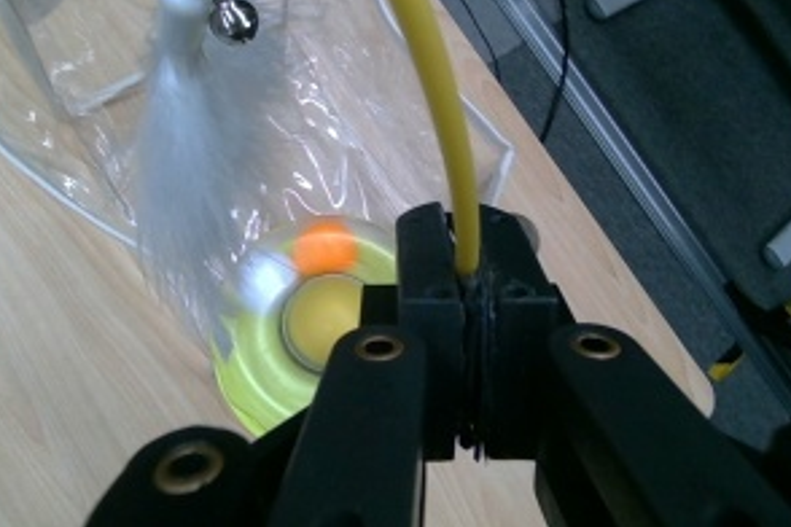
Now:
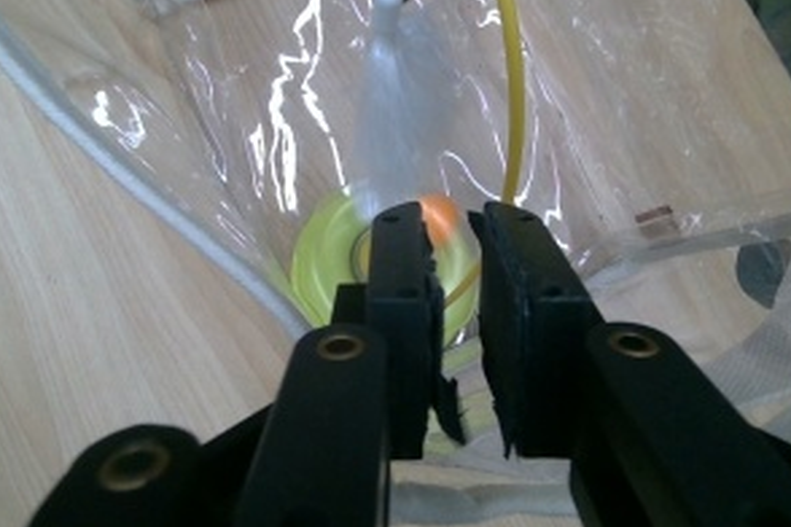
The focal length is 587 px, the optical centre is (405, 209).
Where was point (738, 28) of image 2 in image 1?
[479, 83]
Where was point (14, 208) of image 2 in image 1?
out of view
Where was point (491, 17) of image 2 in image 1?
[308, 98]
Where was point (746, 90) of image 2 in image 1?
[488, 123]
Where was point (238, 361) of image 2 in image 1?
[157, 345]
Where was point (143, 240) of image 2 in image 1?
[80, 273]
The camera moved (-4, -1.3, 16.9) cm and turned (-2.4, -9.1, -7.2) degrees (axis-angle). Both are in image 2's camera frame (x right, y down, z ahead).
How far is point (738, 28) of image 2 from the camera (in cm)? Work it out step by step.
Same point in image 1: (479, 83)
Lens distortion: small
Without the rotation = (479, 83) rotated by (2.4, 9.1, 7.2) degrees = (595, 69)
Parallax in x = 595 − 738 = -143 px
Pixels from centre = 595 − 405 = 190 px
Depth = (focal length × move right − pixels from centre × move ahead) ÷ parallax = (587 × (-4) − 190 × 16.9) ÷ (-143) = (-2348 − 3211) ÷ (-143) = -5559 ÷ (-143) = 38.9 cm
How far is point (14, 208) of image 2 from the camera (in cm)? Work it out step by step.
Same point in image 1: out of view, so can't triangulate
Depth ≈ 28.6 cm
